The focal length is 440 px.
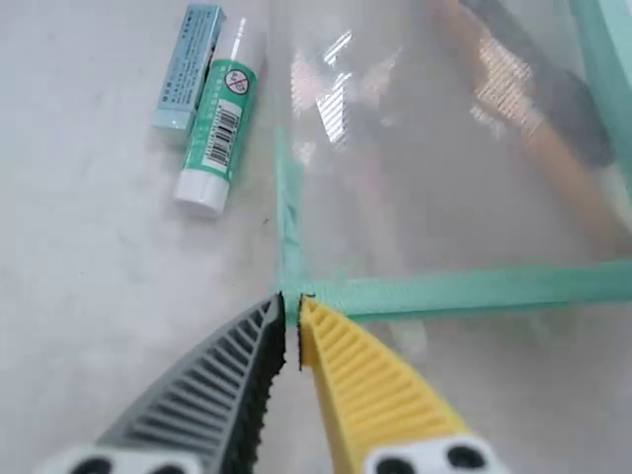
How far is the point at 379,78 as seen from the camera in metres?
0.188

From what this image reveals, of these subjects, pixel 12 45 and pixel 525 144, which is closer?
pixel 525 144

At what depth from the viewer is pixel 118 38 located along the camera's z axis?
21.1 cm

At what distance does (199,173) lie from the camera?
0.549 feet

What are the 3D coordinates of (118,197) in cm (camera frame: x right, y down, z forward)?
(-8.2, -1.7, 18.6)

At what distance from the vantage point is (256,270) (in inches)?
6.69

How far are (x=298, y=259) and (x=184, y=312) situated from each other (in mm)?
49

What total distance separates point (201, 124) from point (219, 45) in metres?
0.037

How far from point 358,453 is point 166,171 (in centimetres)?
14.6

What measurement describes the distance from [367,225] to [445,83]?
0.070 m

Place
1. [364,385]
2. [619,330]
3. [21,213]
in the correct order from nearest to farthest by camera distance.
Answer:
1. [364,385]
2. [619,330]
3. [21,213]

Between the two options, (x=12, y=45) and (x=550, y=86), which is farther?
(x=12, y=45)

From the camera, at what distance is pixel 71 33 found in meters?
0.214

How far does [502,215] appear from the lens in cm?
16.4

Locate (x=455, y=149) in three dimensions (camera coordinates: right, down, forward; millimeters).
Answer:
(54, -34, 173)

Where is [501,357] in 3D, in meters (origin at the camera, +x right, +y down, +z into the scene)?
(0.062, 0.040, 0.150)

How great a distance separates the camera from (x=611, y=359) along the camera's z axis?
0.145 metres

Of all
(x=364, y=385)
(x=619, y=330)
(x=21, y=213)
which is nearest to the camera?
(x=364, y=385)

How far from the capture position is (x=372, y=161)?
175 mm

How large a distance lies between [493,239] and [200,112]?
0.121 metres

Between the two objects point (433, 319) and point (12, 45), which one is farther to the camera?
point (12, 45)

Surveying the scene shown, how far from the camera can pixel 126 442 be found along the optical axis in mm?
77

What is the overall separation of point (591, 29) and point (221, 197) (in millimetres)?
156
